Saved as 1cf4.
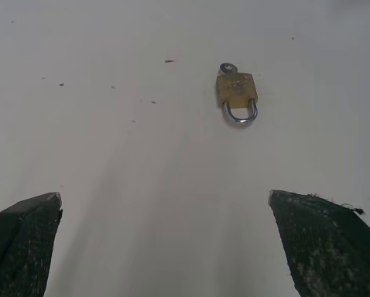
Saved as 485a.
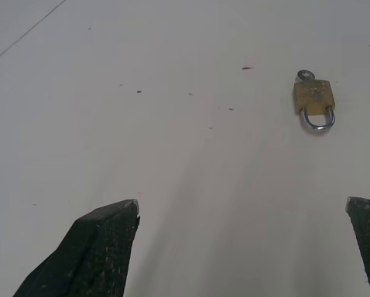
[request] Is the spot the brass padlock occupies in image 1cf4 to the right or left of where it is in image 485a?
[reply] left
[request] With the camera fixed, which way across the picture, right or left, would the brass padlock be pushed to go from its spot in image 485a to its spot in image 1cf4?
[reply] left
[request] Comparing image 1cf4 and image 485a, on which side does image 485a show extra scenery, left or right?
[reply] left
